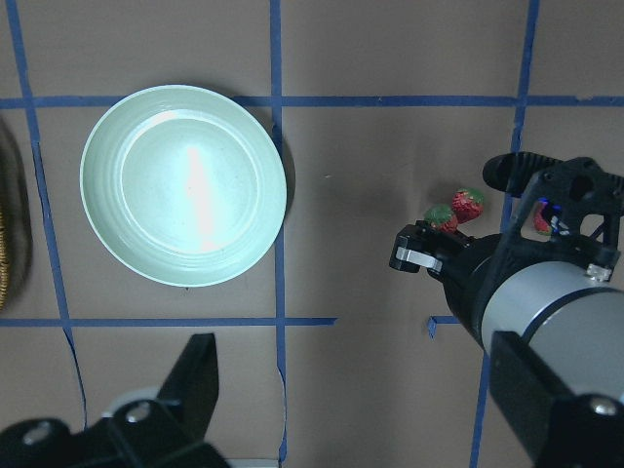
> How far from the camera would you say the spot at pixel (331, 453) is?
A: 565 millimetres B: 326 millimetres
A: 565 millimetres
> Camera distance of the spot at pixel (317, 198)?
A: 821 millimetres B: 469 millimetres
B: 469 millimetres
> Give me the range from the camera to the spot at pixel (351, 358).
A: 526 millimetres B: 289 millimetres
A: 526 millimetres
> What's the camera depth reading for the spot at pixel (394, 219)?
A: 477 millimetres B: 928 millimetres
A: 477 millimetres
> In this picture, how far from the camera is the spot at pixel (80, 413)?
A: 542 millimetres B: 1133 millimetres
A: 542 millimetres
